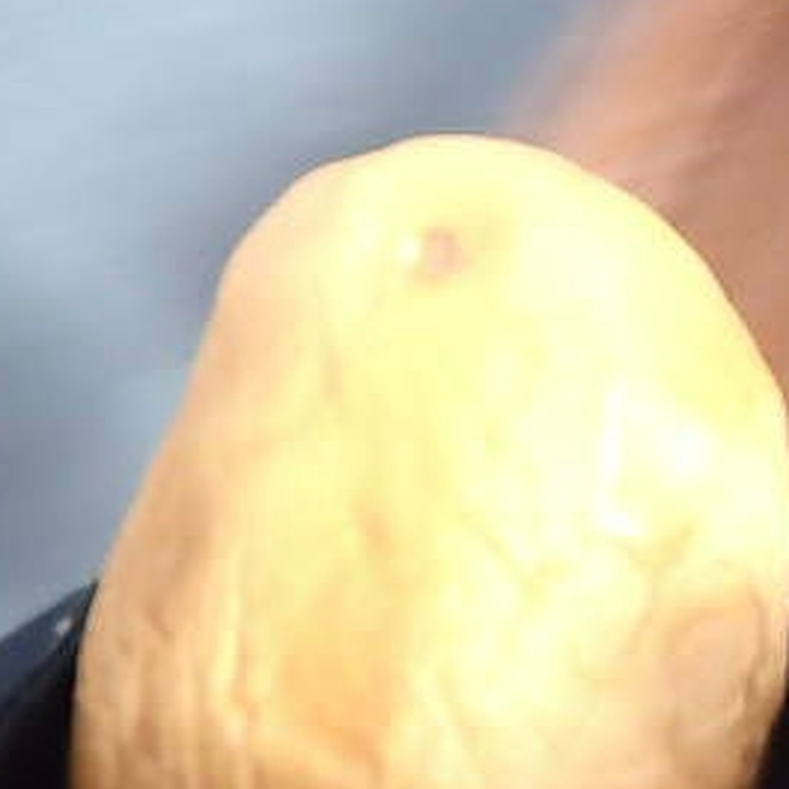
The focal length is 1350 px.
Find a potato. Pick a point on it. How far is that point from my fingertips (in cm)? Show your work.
Where the fingertips would meet: pixel (412, 620), depth ≈ 13.3 cm
Potato: pixel (433, 665), depth ≈ 8.2 cm
Ahead = object depth - fingertip depth = 8.2 - 13.3 = -5.1 cm
Right of the fingertips ≈ 0.1 cm
Down from the fingertips ≈ -0.8 cm
Total distance = sqrt(ahead^2 + right^2 + down^2) = sqrt((-5.1)^2 + 0.1^2 + (-0.8)^2) = 5.2 cm
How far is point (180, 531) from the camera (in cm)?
9.2
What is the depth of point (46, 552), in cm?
35.8
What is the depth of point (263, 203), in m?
0.411
